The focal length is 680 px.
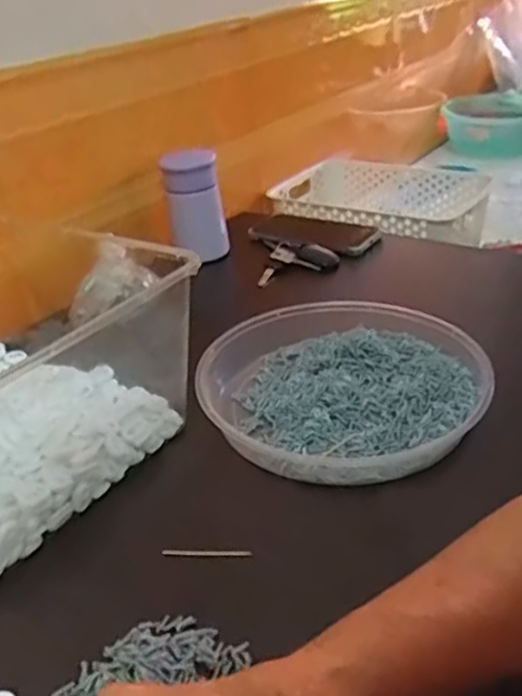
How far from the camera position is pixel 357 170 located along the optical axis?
1165 millimetres

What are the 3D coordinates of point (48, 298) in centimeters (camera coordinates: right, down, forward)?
(-23.8, -5.5, 77.2)

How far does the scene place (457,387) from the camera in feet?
1.796

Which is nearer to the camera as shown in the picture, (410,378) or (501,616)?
(501,616)

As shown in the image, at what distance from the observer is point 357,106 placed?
1615 millimetres

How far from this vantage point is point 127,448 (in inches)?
20.02

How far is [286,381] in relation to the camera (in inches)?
23.44

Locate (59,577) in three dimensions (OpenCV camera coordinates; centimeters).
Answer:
(-13.1, 14.9, 43.7)

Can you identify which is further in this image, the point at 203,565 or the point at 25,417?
the point at 25,417

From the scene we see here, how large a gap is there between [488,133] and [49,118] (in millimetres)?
1089

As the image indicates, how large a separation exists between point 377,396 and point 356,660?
0.325 m

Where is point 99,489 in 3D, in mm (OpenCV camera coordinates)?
(-119, 104, 498)

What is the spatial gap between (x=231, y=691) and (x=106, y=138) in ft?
2.321

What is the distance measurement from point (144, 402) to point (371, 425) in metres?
0.185

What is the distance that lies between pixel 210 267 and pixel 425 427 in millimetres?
455

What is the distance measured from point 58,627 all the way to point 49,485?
0.301ft

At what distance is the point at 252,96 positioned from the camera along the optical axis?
1.044 m

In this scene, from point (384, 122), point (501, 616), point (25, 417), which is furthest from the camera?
point (384, 122)

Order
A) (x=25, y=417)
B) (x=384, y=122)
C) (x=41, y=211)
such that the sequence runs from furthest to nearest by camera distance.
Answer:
(x=384, y=122) → (x=41, y=211) → (x=25, y=417)

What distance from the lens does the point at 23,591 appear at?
43.0 cm

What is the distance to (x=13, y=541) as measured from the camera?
429 millimetres

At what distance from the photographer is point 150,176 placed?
2.798 feet

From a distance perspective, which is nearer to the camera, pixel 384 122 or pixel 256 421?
pixel 256 421
